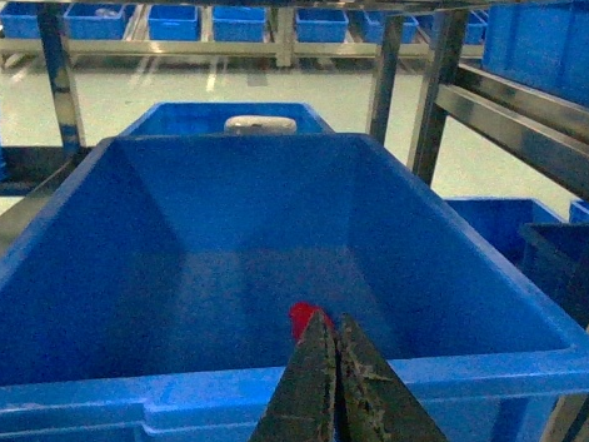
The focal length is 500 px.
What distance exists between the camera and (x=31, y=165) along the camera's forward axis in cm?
105.4

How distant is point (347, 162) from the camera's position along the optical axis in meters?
0.69

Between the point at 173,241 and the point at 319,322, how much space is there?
637 mm

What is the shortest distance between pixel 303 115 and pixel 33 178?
0.59 metres

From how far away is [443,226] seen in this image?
16.58 inches

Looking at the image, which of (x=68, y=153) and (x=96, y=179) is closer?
(x=96, y=179)

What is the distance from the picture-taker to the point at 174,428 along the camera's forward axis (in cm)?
21.8

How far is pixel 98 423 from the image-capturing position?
0.22 metres

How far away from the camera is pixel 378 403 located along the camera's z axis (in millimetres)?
74

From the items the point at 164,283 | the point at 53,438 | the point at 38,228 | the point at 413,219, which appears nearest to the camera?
the point at 53,438

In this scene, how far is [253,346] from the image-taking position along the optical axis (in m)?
0.54

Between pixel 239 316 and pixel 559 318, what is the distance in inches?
14.65

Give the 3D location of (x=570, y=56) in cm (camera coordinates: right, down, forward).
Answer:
(45.6, -27.1, 82.6)

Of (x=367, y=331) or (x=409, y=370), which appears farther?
(x=367, y=331)

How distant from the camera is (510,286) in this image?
0.32m

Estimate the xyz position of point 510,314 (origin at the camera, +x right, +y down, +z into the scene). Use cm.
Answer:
(13.7, 6.0, 32.0)

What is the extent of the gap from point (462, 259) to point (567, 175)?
32.2 centimetres

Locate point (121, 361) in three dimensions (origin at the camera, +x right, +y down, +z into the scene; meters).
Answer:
(-0.176, 0.144, 0.508)

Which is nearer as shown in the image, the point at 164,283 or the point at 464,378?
the point at 464,378

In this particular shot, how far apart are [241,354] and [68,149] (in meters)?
0.74

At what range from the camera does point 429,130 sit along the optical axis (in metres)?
1.05

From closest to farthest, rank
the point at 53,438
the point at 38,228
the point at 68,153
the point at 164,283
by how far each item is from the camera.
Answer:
1. the point at 53,438
2. the point at 38,228
3. the point at 164,283
4. the point at 68,153

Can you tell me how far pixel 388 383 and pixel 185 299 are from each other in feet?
1.83
